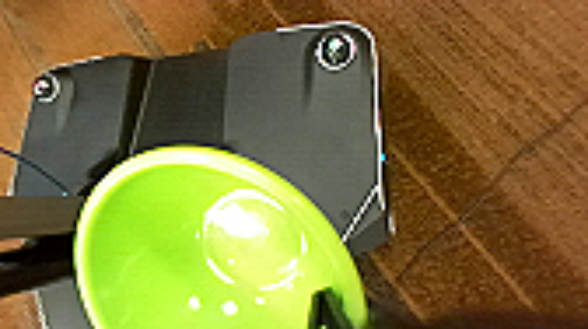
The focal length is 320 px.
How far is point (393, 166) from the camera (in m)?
0.69
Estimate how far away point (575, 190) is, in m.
0.61
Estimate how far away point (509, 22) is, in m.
0.66
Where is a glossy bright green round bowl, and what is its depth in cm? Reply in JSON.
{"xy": [211, 250], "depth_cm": 16.6}
